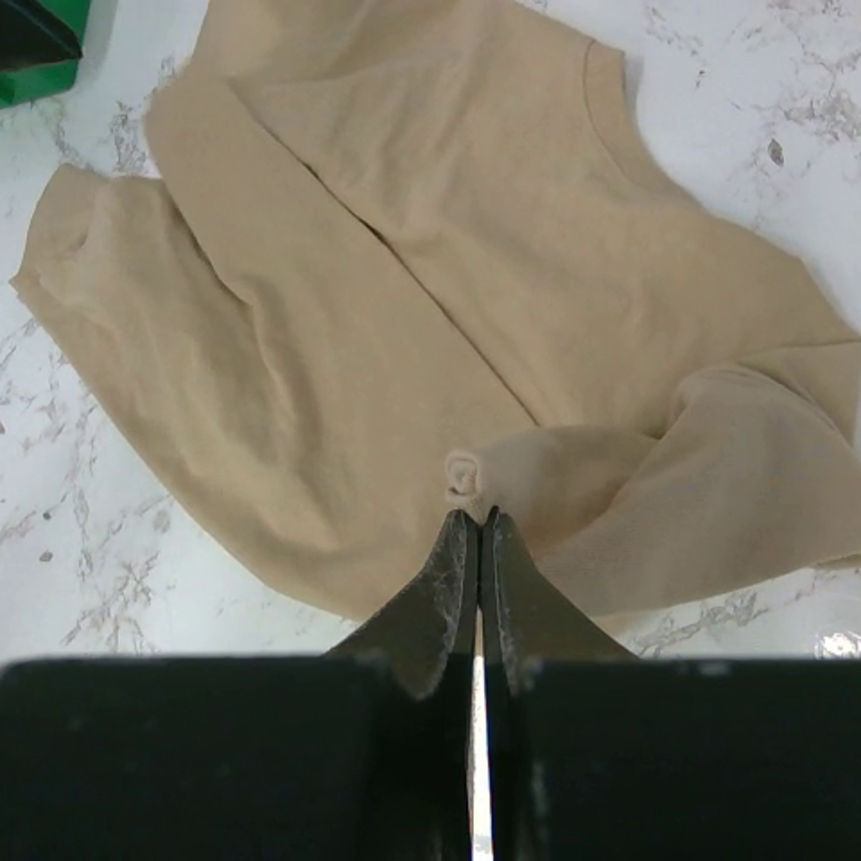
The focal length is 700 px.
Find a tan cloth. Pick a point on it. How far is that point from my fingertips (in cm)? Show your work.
Where the fingertips would meet: pixel (482, 530), depth ≈ 14.9 cm
Tan cloth: pixel (413, 250), depth ≈ 35.4 cm
Ahead = object depth - fingertip depth = 35.4 - 14.9 = 20.5 cm
Right of the fingertips ≈ -3.8 cm
Down from the fingertips ≈ -11.3 cm
Distance = sqrt(ahead^2 + right^2 + down^2) = sqrt(20.5^2 + (-3.8)^2 + (-11.3)^2) = 23.7 cm
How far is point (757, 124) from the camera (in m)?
0.312
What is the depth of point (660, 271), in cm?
30.5
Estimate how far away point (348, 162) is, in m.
0.380
